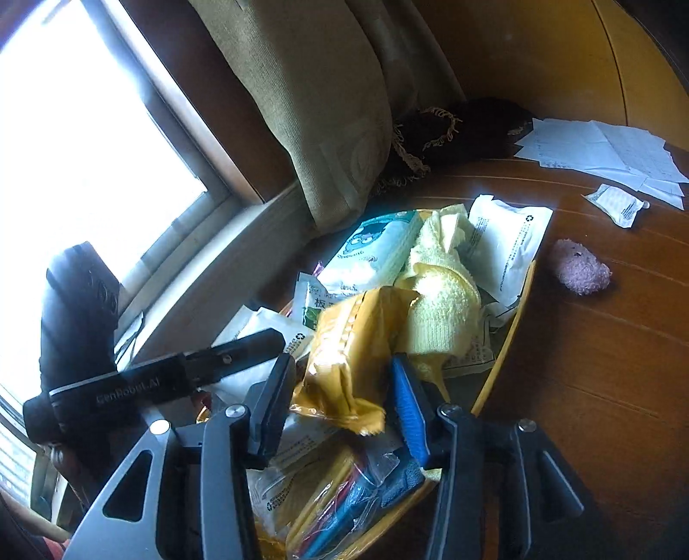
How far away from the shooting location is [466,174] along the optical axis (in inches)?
13.32

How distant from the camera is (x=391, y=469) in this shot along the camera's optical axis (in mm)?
102

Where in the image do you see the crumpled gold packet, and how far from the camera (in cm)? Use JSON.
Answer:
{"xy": [349, 358], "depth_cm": 11.3}

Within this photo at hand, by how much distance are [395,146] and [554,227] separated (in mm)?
285

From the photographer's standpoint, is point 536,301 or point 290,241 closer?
point 536,301

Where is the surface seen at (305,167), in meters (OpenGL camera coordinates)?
(-0.046, 0.151, -0.299)

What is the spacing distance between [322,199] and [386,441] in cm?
29.5

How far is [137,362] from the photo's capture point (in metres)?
0.261

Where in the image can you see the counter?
(603,366)

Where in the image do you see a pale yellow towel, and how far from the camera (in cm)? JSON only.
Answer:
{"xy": [444, 310], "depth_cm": 12.5}

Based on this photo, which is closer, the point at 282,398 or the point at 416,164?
the point at 282,398

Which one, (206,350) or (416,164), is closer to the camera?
(206,350)

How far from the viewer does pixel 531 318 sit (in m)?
0.164

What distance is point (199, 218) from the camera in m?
0.392

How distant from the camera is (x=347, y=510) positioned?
0.316ft

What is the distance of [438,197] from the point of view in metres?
0.333

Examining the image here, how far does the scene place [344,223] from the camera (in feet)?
1.199

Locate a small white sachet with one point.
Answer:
(618, 205)

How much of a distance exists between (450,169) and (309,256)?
10.39 inches

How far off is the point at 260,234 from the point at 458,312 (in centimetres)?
29.2

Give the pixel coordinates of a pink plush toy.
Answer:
[579, 272]

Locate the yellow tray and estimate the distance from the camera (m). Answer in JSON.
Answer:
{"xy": [506, 345], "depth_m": 0.119}

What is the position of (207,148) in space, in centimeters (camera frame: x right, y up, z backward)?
(-21.0, 21.8, -32.8)
